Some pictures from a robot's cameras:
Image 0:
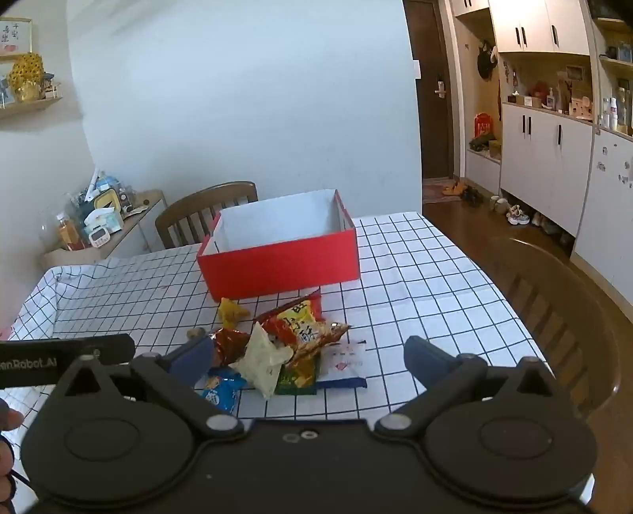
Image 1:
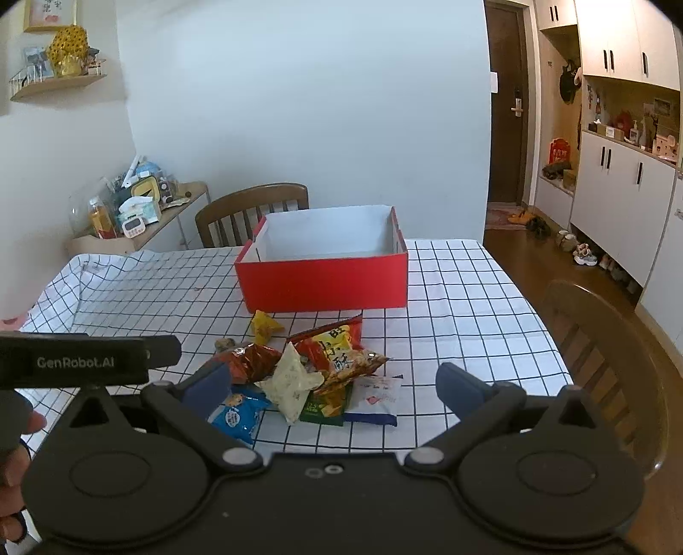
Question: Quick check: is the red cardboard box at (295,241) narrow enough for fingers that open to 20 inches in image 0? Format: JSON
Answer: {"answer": true}

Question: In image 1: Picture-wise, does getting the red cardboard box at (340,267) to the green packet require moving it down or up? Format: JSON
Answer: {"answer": "down"}

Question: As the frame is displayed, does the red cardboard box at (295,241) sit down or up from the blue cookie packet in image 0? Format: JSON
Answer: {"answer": "up"}

